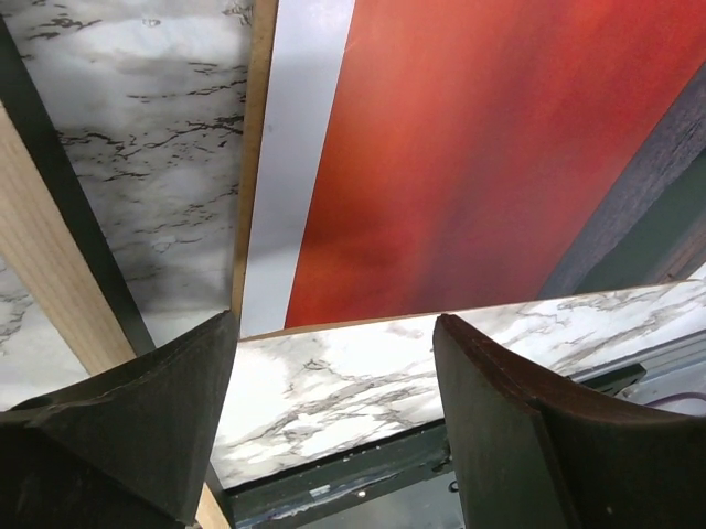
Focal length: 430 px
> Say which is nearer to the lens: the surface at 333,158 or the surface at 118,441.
Going with the surface at 118,441.
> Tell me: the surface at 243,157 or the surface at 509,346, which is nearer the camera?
The closer one is the surface at 243,157.
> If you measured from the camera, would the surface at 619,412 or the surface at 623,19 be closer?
The surface at 619,412, I think.
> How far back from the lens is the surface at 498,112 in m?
Estimated at 0.135 m.
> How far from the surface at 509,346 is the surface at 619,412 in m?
I get 0.216 m.
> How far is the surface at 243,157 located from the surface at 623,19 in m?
0.117 m
